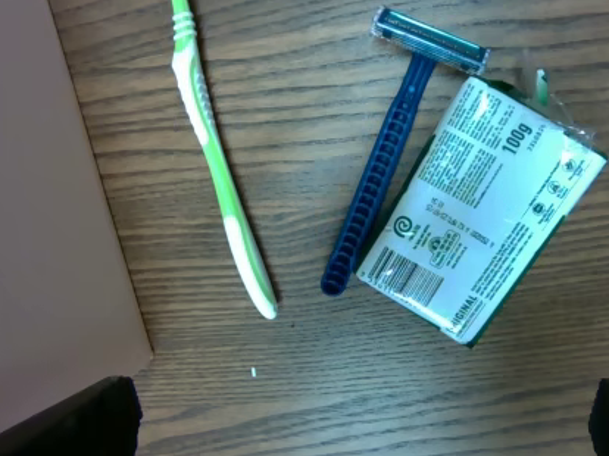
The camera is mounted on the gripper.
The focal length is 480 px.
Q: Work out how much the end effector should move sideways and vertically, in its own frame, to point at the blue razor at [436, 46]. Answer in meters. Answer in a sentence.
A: To line the gripper up with the blue razor at [436, 46] in its own frame, it should move 0.028 m right and 0.060 m up.
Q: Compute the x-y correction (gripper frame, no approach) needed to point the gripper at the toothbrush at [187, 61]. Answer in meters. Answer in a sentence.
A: To line the gripper up with the toothbrush at [187, 61] in its own frame, it should move 0.068 m left and 0.054 m up.
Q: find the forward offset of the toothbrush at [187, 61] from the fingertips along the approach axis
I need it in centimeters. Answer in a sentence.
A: The remaining forward travel before the fingers are even with the toothbrush at [187, 61] is 12.7 cm.
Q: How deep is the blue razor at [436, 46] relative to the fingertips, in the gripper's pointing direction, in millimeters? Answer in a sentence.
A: The gripper's remaining advance to be level with the blue razor at [436, 46] is 112 mm.
